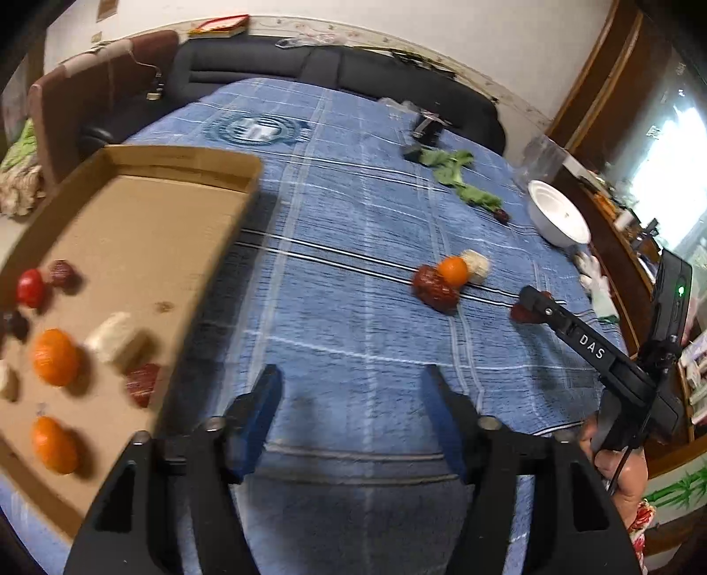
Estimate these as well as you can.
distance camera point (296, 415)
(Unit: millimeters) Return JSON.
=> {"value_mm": 139}
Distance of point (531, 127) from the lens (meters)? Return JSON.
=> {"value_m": 1.094}
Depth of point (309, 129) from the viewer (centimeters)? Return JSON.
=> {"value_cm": 34.5}
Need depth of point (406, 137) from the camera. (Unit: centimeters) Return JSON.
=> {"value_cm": 43.2}
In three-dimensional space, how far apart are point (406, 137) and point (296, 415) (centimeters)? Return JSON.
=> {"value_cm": 48.2}
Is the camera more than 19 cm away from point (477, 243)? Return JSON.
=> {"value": true}
